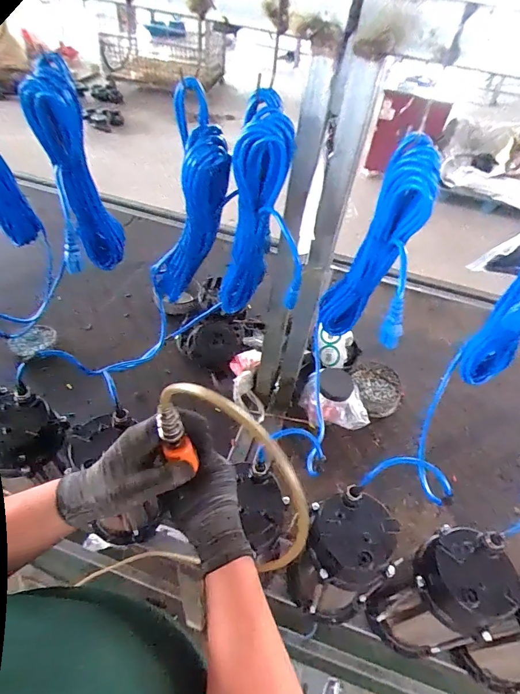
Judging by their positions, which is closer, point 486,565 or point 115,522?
point 486,565

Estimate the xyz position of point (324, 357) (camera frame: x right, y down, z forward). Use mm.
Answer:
(168, 26, 1052)

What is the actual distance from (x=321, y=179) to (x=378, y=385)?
60.0cm

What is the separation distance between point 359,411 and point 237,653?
0.613 meters

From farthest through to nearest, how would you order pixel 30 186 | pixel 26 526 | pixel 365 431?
1. pixel 30 186
2. pixel 365 431
3. pixel 26 526

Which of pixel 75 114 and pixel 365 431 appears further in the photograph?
pixel 365 431

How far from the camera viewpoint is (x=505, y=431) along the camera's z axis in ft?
3.119

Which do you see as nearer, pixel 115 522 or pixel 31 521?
pixel 31 521

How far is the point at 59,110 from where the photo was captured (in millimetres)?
557

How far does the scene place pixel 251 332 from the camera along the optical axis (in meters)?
1.121

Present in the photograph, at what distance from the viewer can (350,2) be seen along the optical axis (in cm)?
45.1

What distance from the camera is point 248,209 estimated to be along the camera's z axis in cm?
61.7

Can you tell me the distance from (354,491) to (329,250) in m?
0.370

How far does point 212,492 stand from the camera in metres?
0.463

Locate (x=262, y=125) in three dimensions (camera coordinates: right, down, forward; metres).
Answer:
(0.003, -0.273, 0.495)

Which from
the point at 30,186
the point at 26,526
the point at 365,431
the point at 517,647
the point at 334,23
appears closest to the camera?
the point at 26,526

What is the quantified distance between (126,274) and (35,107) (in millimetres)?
679

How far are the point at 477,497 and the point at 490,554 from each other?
0.436 metres

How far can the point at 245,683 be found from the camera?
354 millimetres

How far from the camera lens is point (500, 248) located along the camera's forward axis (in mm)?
573

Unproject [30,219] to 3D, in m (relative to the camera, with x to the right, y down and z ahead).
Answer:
(-0.471, -0.262, 0.825)

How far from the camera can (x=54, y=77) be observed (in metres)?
0.537

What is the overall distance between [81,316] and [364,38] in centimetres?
97.1
